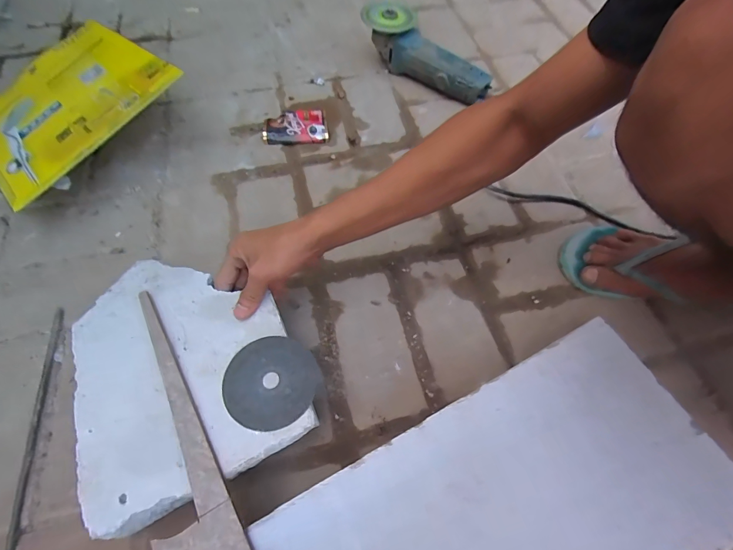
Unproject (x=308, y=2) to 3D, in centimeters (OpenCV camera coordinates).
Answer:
(-12.0, -56.4, 73.2)

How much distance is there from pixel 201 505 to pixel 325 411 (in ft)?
0.486

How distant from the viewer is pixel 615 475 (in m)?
0.304

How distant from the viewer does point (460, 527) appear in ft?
0.946

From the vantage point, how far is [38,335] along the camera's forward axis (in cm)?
43.0

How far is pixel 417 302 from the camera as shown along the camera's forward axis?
465 millimetres

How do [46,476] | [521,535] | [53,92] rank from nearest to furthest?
[521,535] → [46,476] → [53,92]

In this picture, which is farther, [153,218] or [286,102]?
[286,102]

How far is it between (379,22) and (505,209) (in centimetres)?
39.9

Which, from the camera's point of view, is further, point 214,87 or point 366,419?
point 214,87

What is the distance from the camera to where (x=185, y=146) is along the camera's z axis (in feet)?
1.934

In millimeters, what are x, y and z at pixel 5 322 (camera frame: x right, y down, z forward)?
(-445, 58, 435)

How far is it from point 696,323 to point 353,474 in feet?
1.514

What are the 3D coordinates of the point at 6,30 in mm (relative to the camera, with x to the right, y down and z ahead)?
(-718, -488, 705)

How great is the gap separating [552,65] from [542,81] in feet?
0.046

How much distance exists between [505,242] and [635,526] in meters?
0.331

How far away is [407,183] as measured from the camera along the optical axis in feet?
1.177

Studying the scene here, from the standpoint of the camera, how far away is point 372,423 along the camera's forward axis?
0.393 m

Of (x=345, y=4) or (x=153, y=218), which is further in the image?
(x=345, y=4)

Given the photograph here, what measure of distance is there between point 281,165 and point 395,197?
0.946 ft

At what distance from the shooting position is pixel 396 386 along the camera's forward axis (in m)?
0.412

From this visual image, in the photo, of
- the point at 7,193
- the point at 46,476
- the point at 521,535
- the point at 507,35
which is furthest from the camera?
the point at 507,35

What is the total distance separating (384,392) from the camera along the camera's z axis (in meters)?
0.409
